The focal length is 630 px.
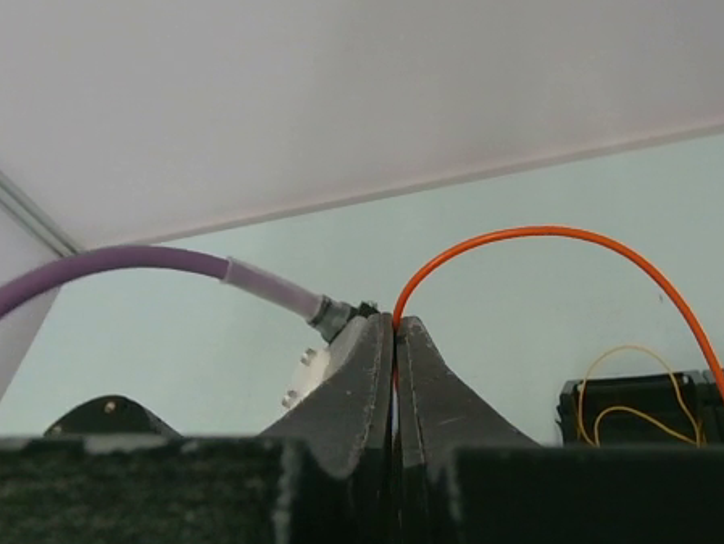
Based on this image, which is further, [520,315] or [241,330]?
[241,330]

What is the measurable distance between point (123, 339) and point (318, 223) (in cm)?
33.3

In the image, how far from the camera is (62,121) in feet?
3.037

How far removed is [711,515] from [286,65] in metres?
0.819

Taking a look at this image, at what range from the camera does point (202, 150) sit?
0.933 meters

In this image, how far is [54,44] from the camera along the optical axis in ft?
2.690

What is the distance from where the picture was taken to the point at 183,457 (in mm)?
35

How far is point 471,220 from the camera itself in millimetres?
826

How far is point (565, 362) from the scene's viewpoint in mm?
647

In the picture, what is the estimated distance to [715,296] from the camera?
625 millimetres

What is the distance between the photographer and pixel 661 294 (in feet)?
2.135

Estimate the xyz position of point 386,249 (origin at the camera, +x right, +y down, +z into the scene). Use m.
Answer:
(0.034, -0.031, 0.854)

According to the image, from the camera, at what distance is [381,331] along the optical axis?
0.129 meters

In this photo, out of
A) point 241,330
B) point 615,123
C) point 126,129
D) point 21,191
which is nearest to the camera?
point 615,123

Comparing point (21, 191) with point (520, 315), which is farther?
point (21, 191)

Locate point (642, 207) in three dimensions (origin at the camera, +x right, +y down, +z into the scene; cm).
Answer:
(33.5, -7.7, 73.0)

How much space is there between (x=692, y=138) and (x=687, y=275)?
0.724 ft

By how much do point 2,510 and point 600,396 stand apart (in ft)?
1.947

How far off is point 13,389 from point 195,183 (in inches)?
16.24

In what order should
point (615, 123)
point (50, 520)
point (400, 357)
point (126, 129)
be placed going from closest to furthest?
point (50, 520) < point (400, 357) < point (615, 123) < point (126, 129)

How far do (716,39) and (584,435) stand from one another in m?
0.471

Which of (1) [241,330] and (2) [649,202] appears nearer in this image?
(2) [649,202]

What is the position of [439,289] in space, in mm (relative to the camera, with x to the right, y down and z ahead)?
(96, 22, 774)
